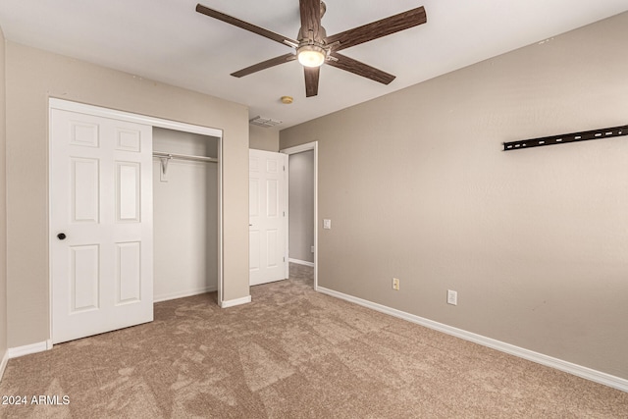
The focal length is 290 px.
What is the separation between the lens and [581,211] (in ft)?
7.10

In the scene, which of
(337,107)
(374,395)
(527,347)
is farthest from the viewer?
(337,107)

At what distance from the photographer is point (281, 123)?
4.52m

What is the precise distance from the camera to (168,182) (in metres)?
3.87

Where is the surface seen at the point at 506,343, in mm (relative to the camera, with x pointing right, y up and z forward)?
(1638, -1142, 2488)

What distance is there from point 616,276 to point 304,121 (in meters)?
3.76

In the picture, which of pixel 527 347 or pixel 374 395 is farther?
pixel 527 347

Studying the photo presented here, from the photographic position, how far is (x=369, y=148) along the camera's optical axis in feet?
11.8

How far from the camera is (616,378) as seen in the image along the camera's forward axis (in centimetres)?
201

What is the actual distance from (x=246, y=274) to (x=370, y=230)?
1679 millimetres

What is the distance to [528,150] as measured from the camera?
94.3 inches

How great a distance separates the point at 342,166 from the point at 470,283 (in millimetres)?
2051

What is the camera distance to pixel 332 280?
4090 mm

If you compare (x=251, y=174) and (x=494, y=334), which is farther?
(x=251, y=174)

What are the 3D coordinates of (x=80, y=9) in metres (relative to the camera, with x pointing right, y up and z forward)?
(-1.57, 1.35, 1.97)

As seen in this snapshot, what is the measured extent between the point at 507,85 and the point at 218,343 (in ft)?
11.1

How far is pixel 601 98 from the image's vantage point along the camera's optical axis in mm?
2096

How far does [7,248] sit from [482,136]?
4106mm

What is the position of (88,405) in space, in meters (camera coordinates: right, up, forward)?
(-1.38, -1.20, 1.80)

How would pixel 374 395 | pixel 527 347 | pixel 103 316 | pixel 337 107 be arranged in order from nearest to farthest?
pixel 374 395 < pixel 527 347 < pixel 103 316 < pixel 337 107

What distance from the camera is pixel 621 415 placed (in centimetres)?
175

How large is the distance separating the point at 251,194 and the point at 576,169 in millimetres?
3748

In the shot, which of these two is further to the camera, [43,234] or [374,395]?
[43,234]
